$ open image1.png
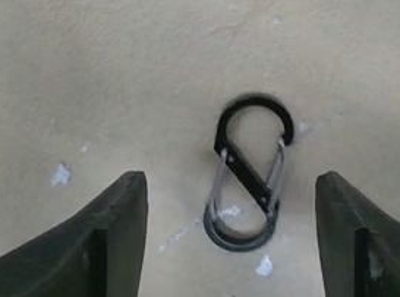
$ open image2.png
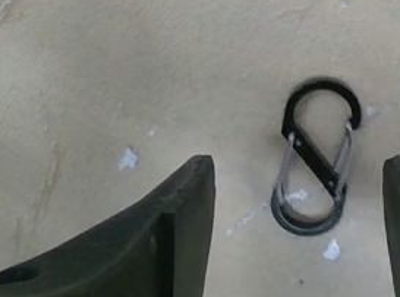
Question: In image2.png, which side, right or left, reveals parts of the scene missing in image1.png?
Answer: Left

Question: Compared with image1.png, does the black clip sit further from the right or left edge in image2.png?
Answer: Left

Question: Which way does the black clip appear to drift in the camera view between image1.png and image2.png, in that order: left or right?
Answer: Right

